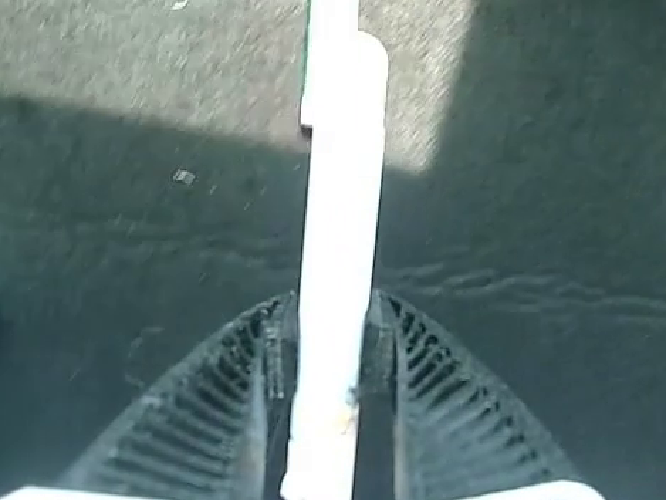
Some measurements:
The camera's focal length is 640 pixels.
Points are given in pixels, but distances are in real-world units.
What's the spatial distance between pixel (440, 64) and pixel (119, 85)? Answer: 141 millimeters
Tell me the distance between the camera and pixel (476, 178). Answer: 289 millimeters
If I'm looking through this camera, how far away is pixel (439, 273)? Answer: 291 millimeters
